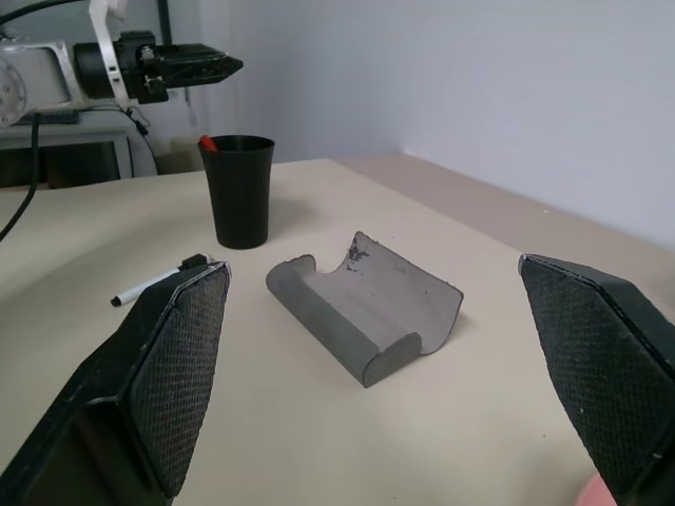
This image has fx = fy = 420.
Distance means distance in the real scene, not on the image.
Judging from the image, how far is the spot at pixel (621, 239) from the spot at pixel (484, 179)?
Approximately 25.0 centimeters.

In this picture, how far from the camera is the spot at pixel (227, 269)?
The spot at pixel (227, 269) sits about 9.4 centimeters away.

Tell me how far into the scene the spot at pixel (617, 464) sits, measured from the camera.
Roughly 6.7 centimeters.

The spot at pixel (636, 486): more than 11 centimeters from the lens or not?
nope

